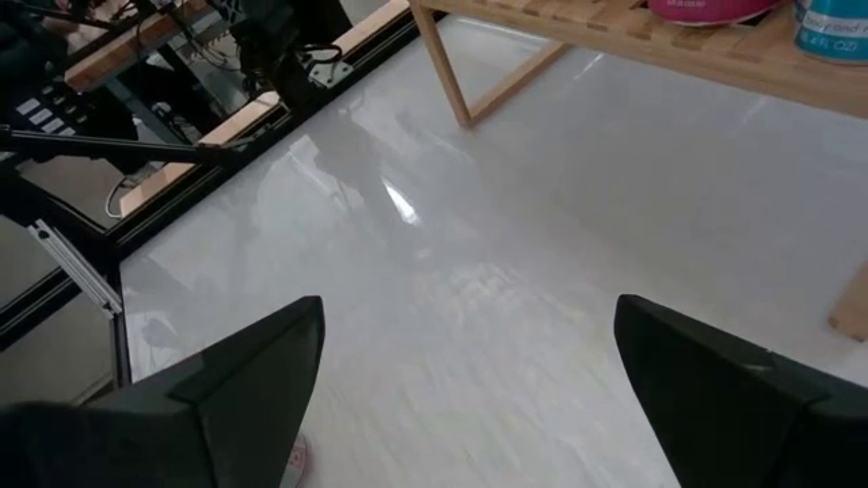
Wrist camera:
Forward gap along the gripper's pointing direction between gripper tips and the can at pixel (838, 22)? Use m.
Roughly 0.08 m.

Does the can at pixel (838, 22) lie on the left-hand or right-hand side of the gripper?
Right.

